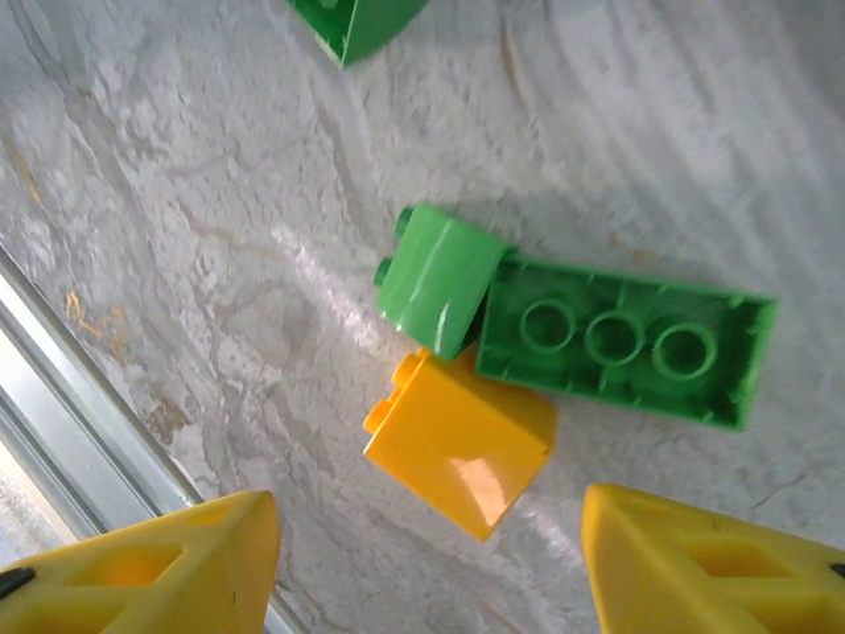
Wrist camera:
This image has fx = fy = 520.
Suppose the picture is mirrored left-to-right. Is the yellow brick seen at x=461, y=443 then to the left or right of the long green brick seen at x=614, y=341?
right
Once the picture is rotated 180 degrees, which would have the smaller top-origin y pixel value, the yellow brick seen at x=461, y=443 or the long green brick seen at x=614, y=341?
the yellow brick
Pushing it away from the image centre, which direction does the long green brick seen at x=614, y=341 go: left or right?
right
